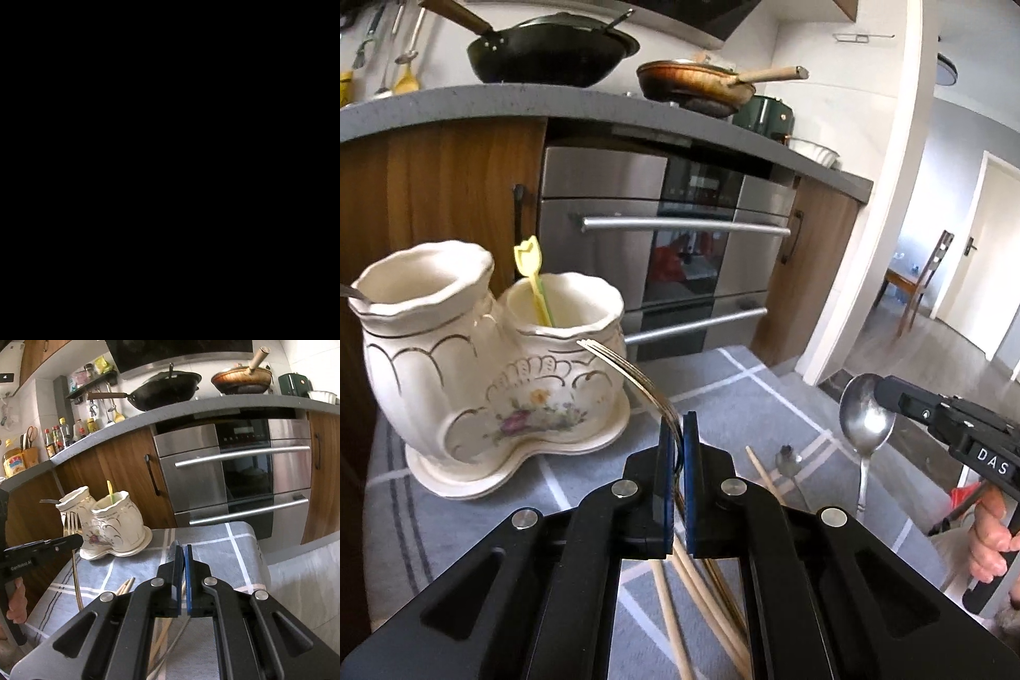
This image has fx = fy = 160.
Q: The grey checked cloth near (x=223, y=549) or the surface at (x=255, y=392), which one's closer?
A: the grey checked cloth near (x=223, y=549)
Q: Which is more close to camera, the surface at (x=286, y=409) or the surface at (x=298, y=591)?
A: the surface at (x=286, y=409)
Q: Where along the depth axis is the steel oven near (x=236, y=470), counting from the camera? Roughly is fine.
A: 50 cm
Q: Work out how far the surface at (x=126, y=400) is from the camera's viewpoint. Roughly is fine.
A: 89 cm
